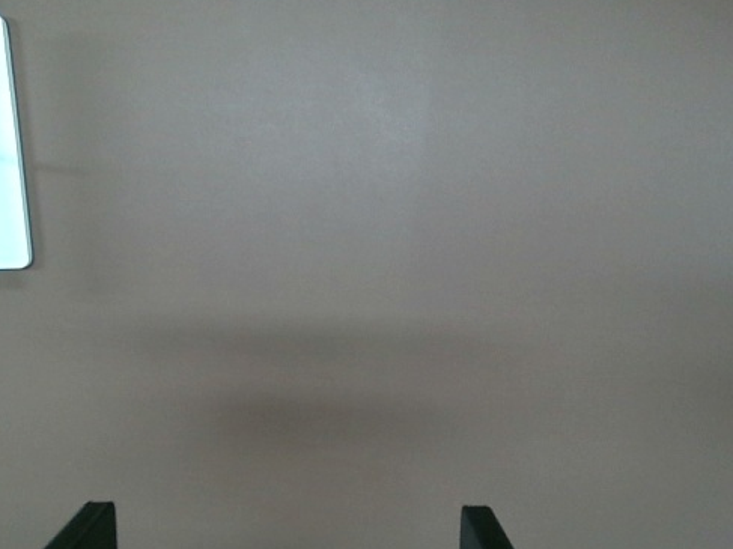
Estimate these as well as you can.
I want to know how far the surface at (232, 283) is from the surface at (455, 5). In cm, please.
33.4 cm
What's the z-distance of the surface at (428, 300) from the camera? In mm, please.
It's 584 mm away.
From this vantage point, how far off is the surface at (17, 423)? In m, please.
0.575 m from the camera.
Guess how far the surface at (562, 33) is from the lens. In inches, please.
The camera is 22.0 in from the surface at (562, 33).
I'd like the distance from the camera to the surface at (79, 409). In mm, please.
Close to 577 mm.
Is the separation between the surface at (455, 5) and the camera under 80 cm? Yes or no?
yes
